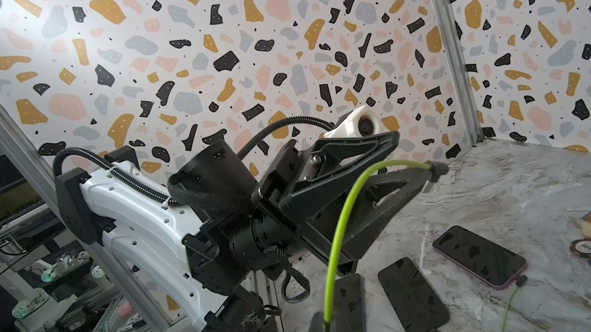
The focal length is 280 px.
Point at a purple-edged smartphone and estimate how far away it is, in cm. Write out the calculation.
Position in the image: (489, 260)
Opposite edges: (446, 231), (514, 277)
Size in the image = sqrt((514 - 446)^2 + (277 - 231)^2) = 82 px
Physical size: about 13.8 cm
Distance from the camera = focal length * physical size / size in the image = 280 * 13.8 / 82 = 47.1 cm
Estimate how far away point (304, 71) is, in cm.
72.6
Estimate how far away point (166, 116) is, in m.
0.655
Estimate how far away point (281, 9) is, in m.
0.687
